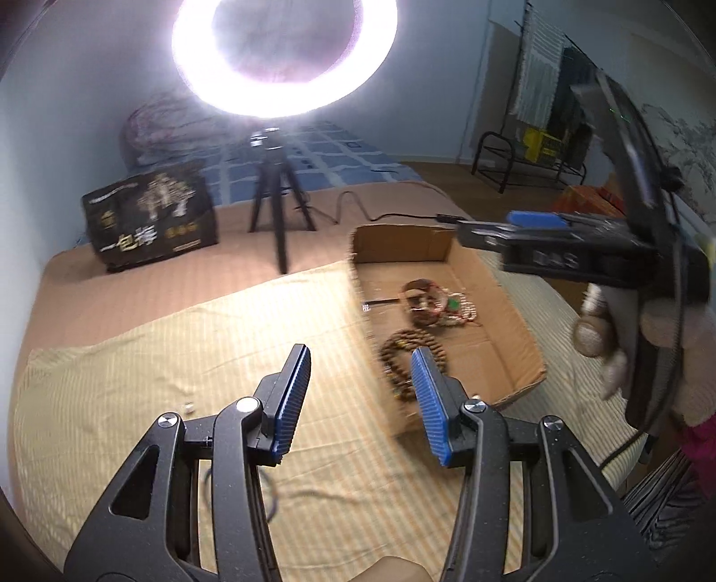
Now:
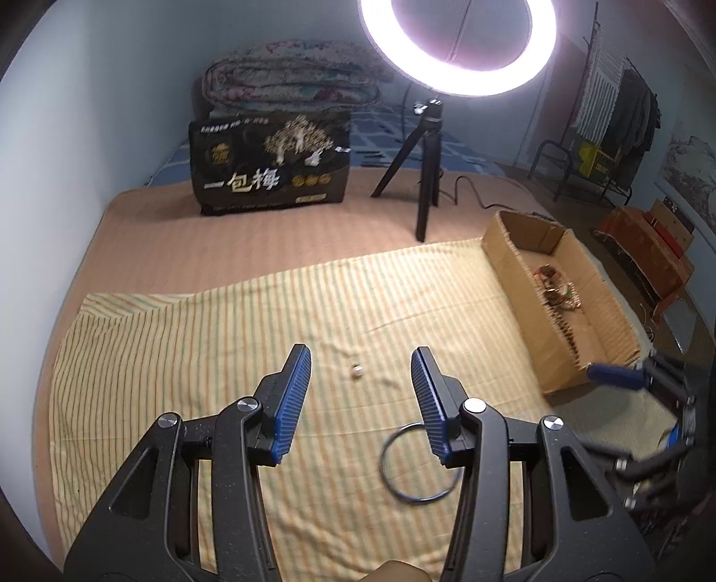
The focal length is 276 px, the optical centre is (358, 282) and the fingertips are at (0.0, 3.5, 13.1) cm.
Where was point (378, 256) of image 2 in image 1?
[229, 297]
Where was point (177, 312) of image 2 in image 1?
[82, 361]
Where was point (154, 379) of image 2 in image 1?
[69, 414]
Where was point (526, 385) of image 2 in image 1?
[367, 425]
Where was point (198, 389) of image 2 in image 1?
[91, 420]
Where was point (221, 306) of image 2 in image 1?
[108, 355]
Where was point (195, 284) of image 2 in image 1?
[96, 336]
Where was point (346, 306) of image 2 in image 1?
[192, 350]
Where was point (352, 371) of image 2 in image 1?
[186, 408]
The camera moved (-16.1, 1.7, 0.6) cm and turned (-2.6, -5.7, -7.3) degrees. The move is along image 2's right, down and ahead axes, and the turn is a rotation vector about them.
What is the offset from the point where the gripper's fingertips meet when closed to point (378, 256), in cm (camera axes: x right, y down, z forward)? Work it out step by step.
In image 1: (229, 297)
Lens distortion: too large to triangulate
Depth ≈ 34.5 cm
Right of the camera = (x - centre x) · depth / focal length = (378 - 358) · 34.5 / 276 = 2.5 cm
Down from the camera = (y - centre y) · depth / focal length = (256 - 282) · 34.5 / 276 = -3.2 cm
Offset = (right, down, depth) - fingertips = (2.5, -3.2, 34.5) - (0.0, 3.5, 13.1) = (2.5, -6.7, 21.4) cm
Would the fingertips close on that exact spot? no
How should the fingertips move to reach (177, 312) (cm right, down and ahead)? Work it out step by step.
In image 1: (82, 361)
Lens distortion: too large to triangulate
Depth ≈ 24.5 cm
Right of the camera ≈ -19.2 cm
Down from the camera ≈ 3.2 cm
Offset = (right, down, depth) - fingertips = (-19.2, 3.2, 24.5) - (0.0, 3.5, 13.1) = (-19.2, -0.3, 11.4) cm
Would the fingertips close on that exact spot? no
